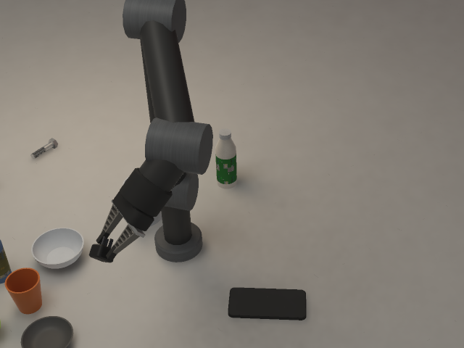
In this image, which is closer: the bowl near (58,247) or the charger near (101,250)?

charger

In this image, which is closer: the cup near (23,283) or pixel (272,129)?

cup near (23,283)

In this image, which is closer: pixel (163,241) or the bolt near (45,148)?

pixel (163,241)

